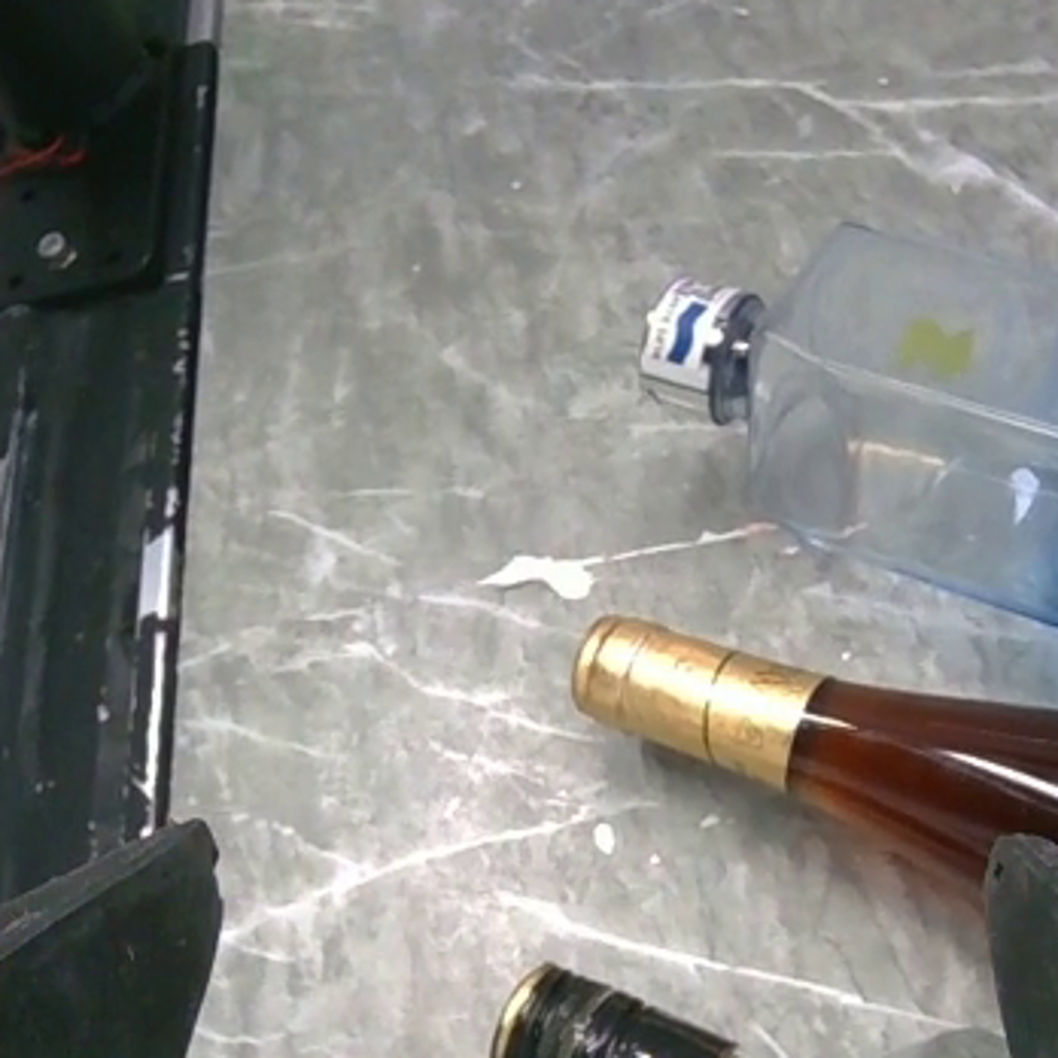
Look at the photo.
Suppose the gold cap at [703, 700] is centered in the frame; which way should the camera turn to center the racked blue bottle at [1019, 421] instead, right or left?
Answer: right
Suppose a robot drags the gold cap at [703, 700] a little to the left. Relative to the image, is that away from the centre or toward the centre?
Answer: toward the centre
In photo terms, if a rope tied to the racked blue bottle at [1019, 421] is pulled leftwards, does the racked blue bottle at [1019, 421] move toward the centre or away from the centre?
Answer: toward the centre
